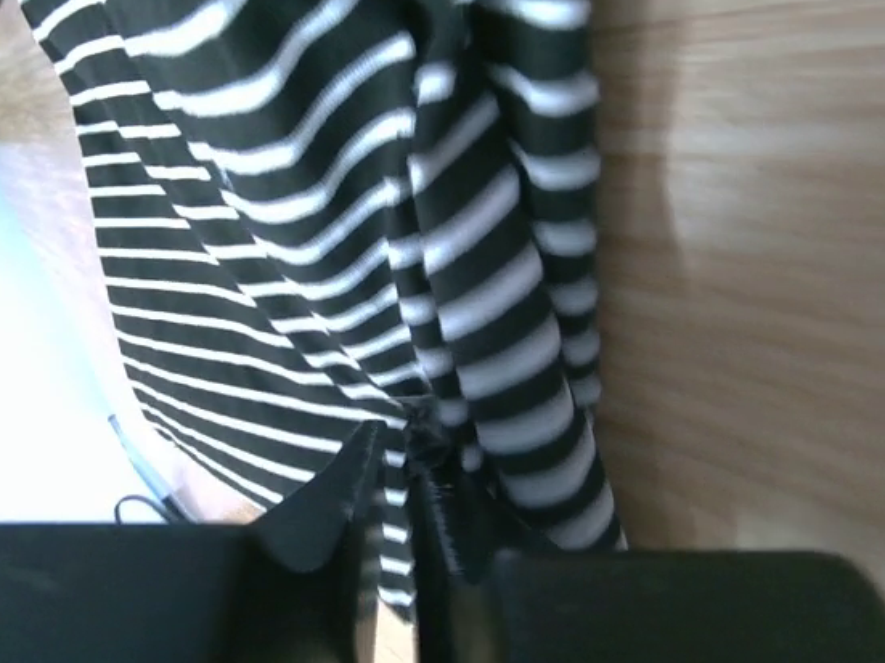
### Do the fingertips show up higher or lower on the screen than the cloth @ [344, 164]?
Lower.

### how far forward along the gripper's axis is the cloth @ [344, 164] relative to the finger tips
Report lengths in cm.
1.5 cm forward.

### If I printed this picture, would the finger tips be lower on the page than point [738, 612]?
No.

